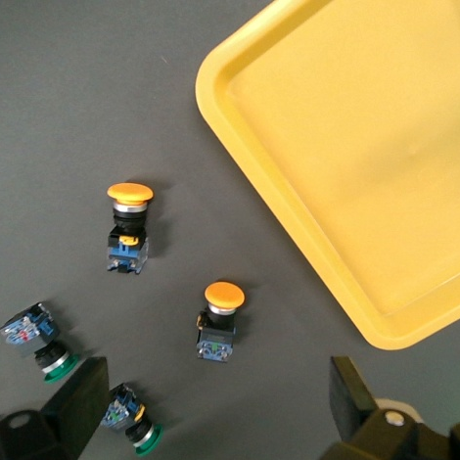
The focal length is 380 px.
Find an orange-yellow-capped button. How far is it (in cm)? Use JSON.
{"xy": [226, 296], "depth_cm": 37.0}
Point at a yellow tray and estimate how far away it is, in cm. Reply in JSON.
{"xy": [383, 121], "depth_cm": 33.0}
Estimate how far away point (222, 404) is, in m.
0.451
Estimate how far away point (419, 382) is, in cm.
43.8
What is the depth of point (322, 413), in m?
0.455
